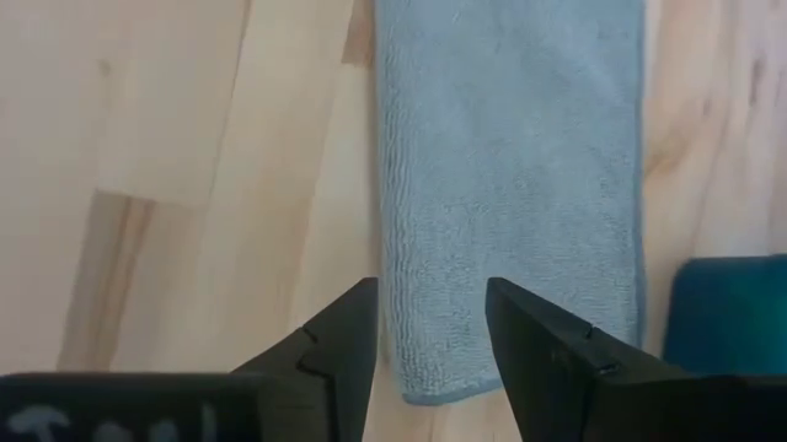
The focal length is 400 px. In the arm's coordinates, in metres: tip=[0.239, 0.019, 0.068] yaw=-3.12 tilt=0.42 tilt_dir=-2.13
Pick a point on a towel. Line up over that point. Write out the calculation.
Towel: at (509, 74)
Going straight down, the gripper lands at: (375, 259)
Error right in the picture ≈ 0.072 m
Error up in the picture ≈ 0.094 m
Picture right, in the arm's axes = (cos(yaw), sin(yaw)) = (cos(-3.12), sin(-3.12)) = (-1.000, -0.022)
Picture up, in the arm's axes = (-sin(yaw), cos(yaw)) = (0.022, -1.000)
Move = error right · picture right + error up · picture up = 0.072 · (-1.000, -0.022) + 0.094 · (0.022, -1.000) = (-0.070, -0.096) m
Goal = tip + move = (0.239, 0.019) + (-0.070, -0.096) = (0.169, -0.077) m
Distance to move = √((-0.070)² + (-0.096)²) = 0.119 m
Lined up before the move (within 0.02 m)? 0.119 ≥ 0.02, so no
